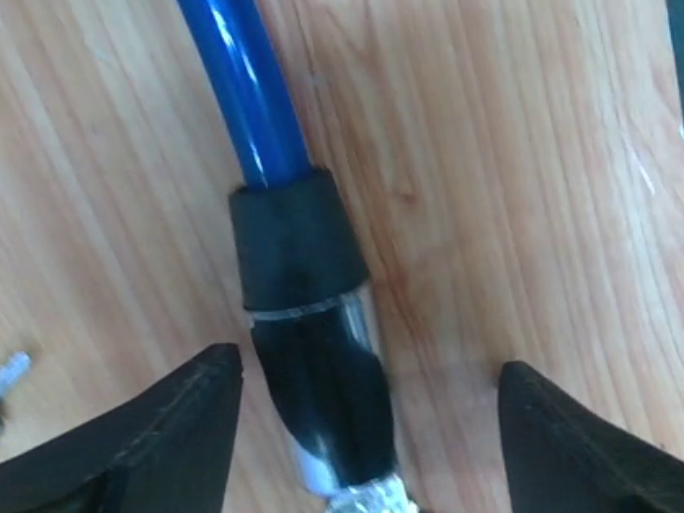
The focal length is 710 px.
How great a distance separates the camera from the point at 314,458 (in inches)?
5.42

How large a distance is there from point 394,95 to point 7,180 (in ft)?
0.267

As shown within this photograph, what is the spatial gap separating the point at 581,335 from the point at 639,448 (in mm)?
54

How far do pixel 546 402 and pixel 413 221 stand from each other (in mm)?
46

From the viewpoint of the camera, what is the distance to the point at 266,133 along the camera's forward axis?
0.126 metres

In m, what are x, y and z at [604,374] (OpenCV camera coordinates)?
(0.056, 0.025, 0.148)

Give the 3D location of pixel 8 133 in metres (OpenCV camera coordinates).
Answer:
(-0.066, -0.025, 0.144)

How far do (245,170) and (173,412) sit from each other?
4.7 centimetres

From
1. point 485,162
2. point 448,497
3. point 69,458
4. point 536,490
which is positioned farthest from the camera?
point 448,497

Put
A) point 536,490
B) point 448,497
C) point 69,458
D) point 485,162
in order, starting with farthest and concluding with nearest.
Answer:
point 448,497 > point 485,162 > point 536,490 > point 69,458

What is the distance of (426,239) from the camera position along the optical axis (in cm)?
14.2

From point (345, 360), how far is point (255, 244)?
1.06 inches

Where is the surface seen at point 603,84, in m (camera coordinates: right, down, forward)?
(0.048, -0.031, 0.127)

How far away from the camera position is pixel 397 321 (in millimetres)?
149

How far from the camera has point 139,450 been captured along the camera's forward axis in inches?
3.53

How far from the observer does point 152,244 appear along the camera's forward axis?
14.9 cm

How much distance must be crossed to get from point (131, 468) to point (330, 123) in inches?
2.97

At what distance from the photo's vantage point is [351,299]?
0.130 m

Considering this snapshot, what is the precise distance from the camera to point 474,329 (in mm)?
148

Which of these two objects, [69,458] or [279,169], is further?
[279,169]

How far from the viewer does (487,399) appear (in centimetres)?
15.3

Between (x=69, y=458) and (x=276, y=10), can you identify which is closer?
(x=69, y=458)

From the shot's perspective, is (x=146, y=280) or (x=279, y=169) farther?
(x=146, y=280)
